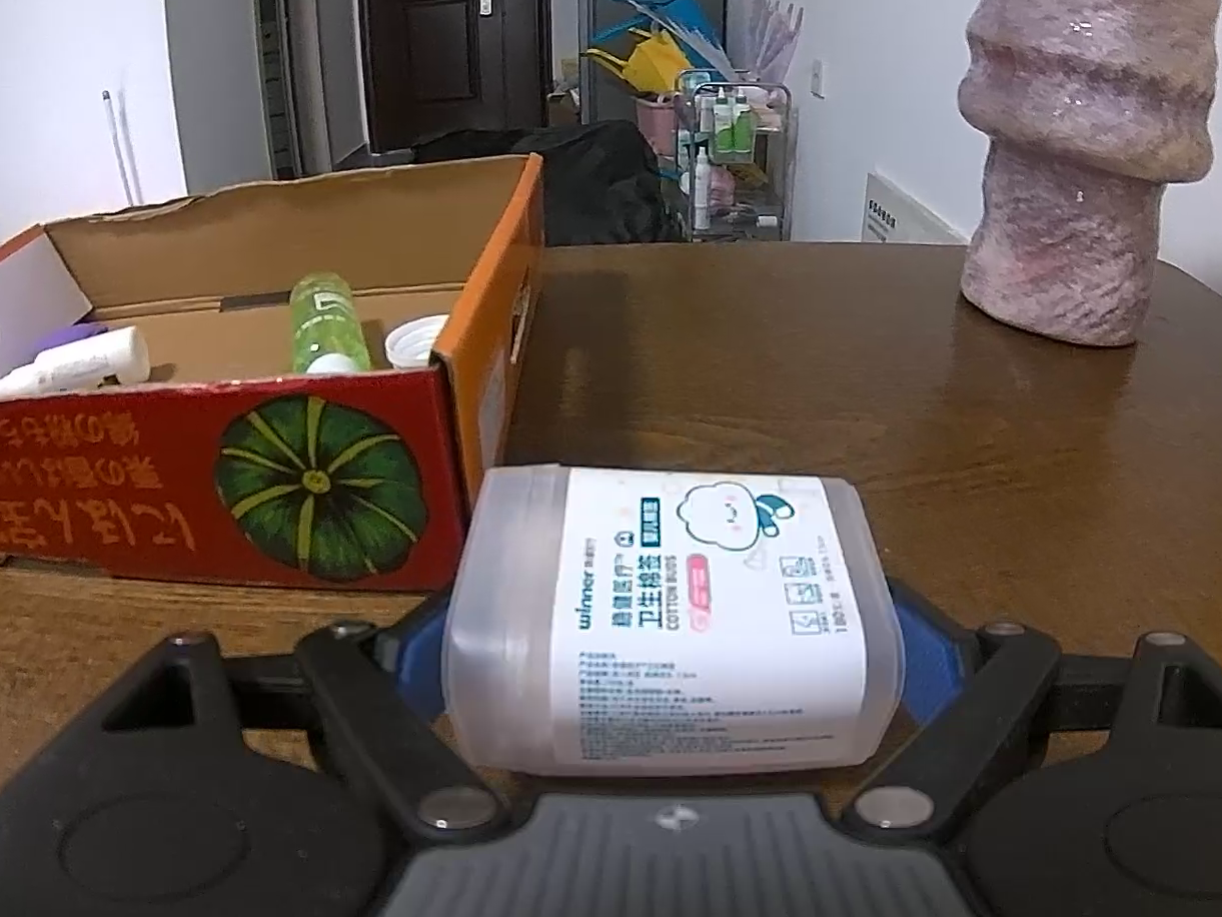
- Between the printed label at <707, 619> and the mottled pink vase, which one is actually smaller?
- the printed label
- To reach the printed label, does the mottled pink vase need to go left or right, judging by the image?
- left
- left or right: which way does the red cardboard box at <223, 470> go to reach the printed label?
- right
- Answer farther or closer: relative to the camera, which way must the printed label move to reach the mottled pink vase?
- farther
- Is the red cardboard box at <223, 470> down or up from the mottled pink vase, going by the image?
- down
- Relative to where the red cardboard box at <223, 470> is, is the mottled pink vase closer to the lens or farther from it?
- farther
- From the mottled pink vase, is the printed label down or up in the frame?
- down
